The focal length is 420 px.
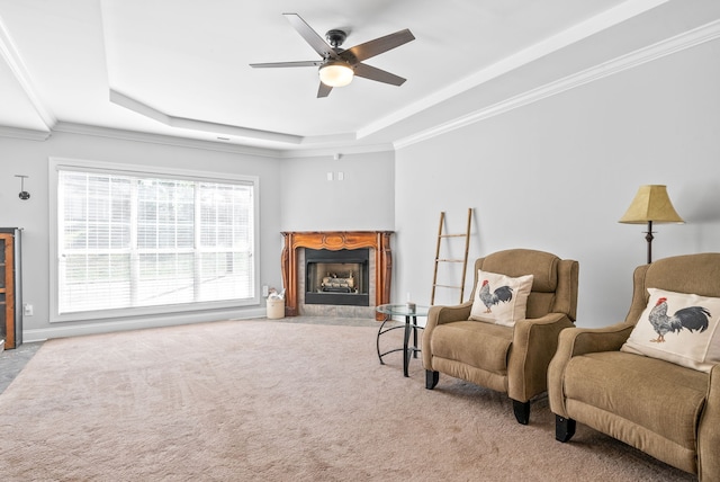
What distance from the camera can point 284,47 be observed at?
11.1 ft

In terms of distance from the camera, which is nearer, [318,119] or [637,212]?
[637,212]

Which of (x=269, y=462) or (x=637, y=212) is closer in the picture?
(x=269, y=462)

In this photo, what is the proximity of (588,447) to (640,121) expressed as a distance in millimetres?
2450

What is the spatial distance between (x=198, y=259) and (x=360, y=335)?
262 cm

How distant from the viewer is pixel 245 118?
525 centimetres

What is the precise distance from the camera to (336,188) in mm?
6398

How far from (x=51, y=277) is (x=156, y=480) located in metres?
4.03

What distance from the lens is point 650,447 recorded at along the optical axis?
1898 millimetres

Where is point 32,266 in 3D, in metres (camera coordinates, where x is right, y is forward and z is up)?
(-3.79, 4.84, -0.29)

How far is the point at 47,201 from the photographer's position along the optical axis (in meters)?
4.89

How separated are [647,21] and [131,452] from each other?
4074mm

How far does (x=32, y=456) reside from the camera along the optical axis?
2.20 m

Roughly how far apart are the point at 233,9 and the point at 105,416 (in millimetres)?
2801

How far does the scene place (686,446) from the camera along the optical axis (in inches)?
69.2

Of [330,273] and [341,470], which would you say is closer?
[341,470]

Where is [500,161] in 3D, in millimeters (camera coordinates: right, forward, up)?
(1477, 4414, 836)

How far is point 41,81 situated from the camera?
368cm

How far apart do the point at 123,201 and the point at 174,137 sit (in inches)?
42.3

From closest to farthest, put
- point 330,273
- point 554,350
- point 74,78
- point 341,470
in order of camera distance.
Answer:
1. point 341,470
2. point 554,350
3. point 74,78
4. point 330,273

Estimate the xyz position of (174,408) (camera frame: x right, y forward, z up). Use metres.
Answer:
(-1.26, 2.84, -1.13)

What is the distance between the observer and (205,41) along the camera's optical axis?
324 centimetres

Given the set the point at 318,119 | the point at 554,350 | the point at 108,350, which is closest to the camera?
the point at 554,350
